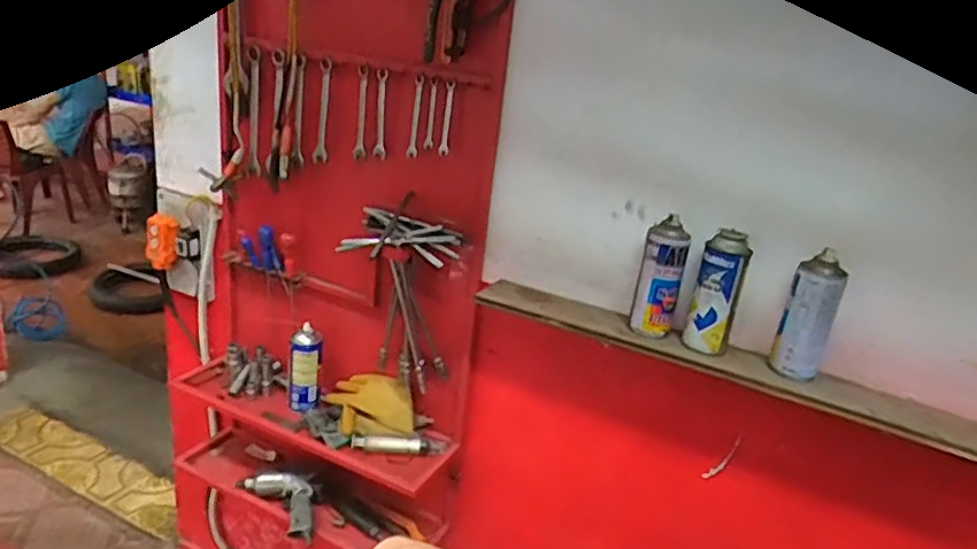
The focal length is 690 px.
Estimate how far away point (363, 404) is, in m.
1.29
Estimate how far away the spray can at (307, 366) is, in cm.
137.5
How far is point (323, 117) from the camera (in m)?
1.22
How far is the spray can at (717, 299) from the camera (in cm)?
100.1
